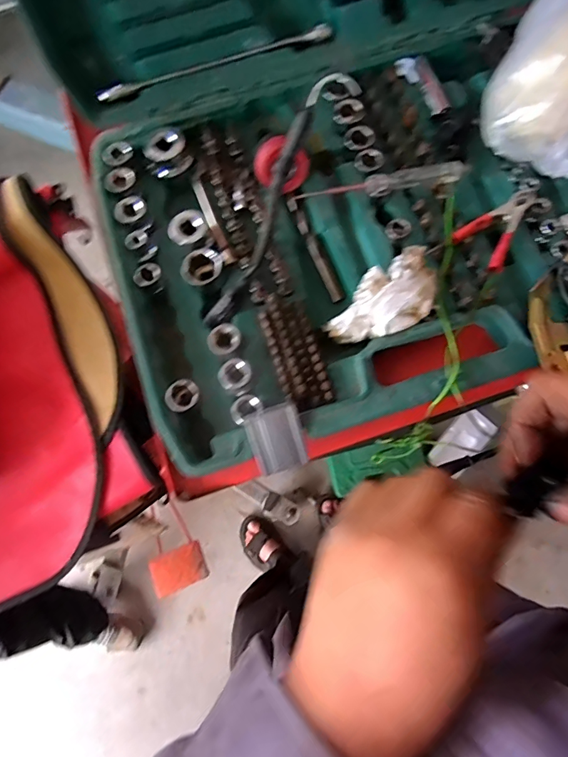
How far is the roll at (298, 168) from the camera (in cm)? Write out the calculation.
Opposite edges: (283, 135), (283, 194)
Real size across the view ≈ 5.1 cm
Size in pixels = 194 - 135 = 59 px
Focal length ≈ 430 px
Distance from the camera = focal length * real size / size in pixels = 430 * 5.1 / 59 = 37.2 cm
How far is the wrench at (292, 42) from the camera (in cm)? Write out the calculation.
Opposite edges: (97, 100), (332, 31)
Real size across the view ≈ 22.5 cm
Size in pixels = sqrt((332 - 97)^2 + (100 - 31)^2) = 245 px
Distance from the camera = focal length * real size / size in pixels = 430 * 22.5 / 245 = 39.5 cm
